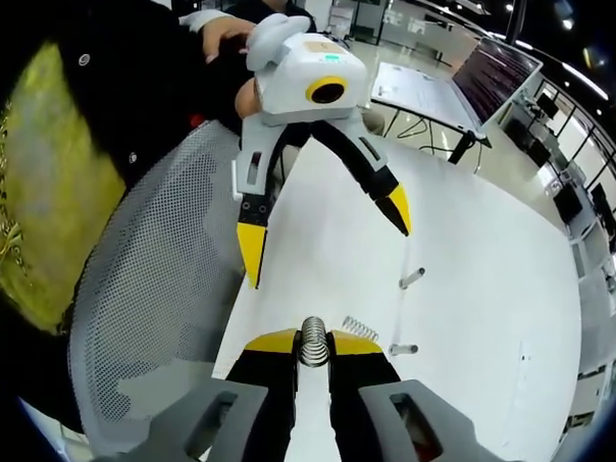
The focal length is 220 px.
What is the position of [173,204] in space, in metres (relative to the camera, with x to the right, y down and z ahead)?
(-0.158, -0.032, 0.219)

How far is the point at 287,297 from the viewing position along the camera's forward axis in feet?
0.94

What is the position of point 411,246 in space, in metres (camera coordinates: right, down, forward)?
(0.176, 0.025, 0.338)

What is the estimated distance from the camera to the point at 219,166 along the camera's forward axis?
0.867 feet

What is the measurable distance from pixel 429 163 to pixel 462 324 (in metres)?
0.38

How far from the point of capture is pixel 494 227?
378mm

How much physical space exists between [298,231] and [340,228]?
0.221 feet

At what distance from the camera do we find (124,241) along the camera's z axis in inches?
6.52

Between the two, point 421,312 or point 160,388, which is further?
point 421,312

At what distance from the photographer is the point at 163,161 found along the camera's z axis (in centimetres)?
19.4

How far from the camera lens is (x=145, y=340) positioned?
0.568ft

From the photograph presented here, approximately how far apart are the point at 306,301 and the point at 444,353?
0.23m

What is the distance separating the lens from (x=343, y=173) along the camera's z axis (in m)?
0.41

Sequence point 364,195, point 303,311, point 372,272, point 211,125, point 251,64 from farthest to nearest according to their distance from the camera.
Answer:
point 364,195 > point 372,272 > point 303,311 > point 211,125 > point 251,64

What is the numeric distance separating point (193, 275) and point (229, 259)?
2.65 inches

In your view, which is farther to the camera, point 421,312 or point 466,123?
point 466,123

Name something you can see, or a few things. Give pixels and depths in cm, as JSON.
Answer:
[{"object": "spring", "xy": [313, 341], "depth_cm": 10.4}]

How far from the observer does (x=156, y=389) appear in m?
0.16
